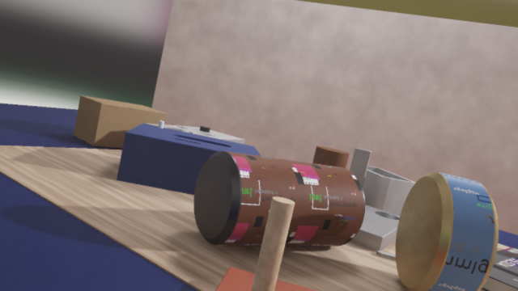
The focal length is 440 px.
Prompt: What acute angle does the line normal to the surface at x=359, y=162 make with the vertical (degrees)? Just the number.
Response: 90

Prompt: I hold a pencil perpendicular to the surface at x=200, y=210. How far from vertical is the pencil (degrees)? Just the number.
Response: 90

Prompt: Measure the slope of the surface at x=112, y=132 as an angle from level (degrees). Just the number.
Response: 90

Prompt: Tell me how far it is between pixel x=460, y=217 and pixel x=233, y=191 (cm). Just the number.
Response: 14.0

